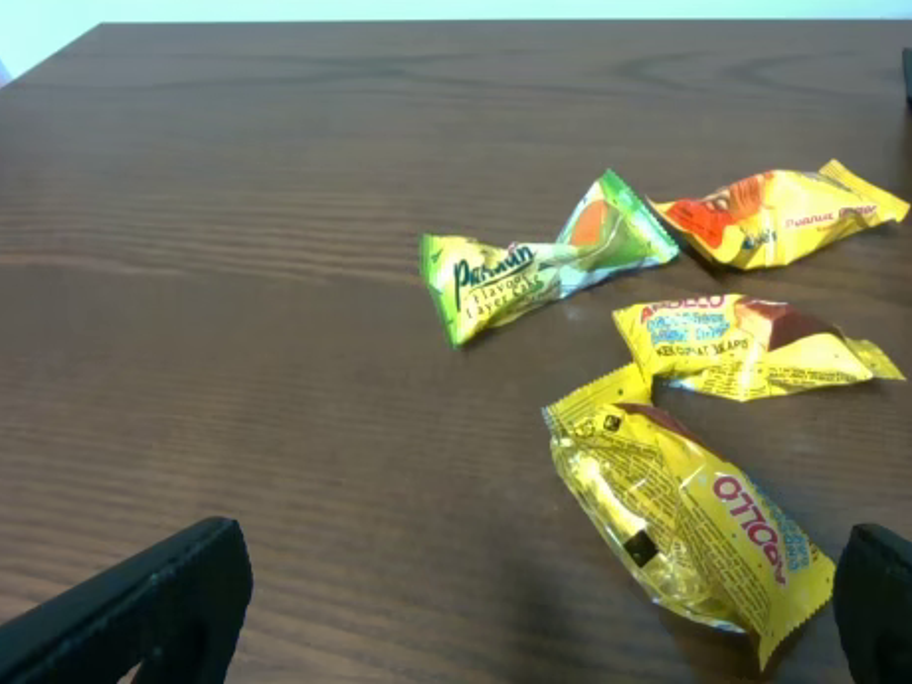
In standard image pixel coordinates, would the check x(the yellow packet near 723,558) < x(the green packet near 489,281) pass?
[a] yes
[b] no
[b]

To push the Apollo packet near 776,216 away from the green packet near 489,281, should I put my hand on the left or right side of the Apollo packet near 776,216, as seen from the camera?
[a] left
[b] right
[a]

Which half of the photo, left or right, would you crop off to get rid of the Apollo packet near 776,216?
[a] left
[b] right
[b]

